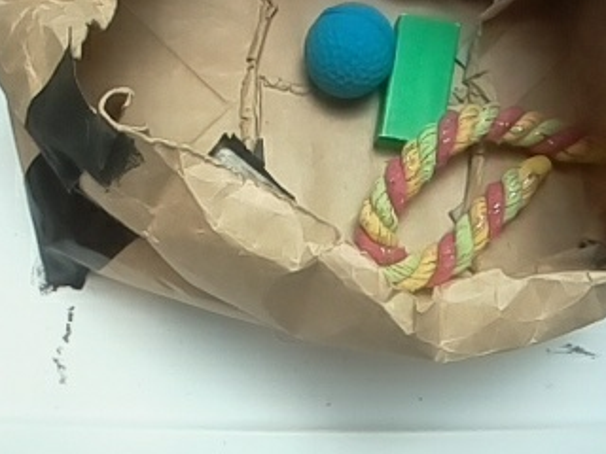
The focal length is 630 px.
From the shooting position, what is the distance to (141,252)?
0.207 meters

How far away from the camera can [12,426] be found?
270mm

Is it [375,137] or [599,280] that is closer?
[599,280]

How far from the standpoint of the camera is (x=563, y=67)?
0.328 meters

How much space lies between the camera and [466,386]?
0.292 m

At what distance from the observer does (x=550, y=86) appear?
1.075ft

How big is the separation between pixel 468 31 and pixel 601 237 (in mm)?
120

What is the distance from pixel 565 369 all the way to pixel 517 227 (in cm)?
7.0

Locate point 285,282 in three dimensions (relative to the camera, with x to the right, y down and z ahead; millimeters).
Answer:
(-5, 16, 184)

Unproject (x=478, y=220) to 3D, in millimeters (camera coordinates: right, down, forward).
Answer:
(80, -3, 297)

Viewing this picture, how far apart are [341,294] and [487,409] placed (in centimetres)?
14.6

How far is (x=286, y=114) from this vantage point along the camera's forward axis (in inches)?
12.66

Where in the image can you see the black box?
(241,156)

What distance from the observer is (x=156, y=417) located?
27.7 centimetres

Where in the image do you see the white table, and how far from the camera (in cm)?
(315,396), 28.4 cm

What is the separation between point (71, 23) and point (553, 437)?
26.6 centimetres

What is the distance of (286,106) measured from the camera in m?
0.322

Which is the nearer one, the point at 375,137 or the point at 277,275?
the point at 277,275

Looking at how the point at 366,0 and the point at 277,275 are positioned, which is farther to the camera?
the point at 366,0
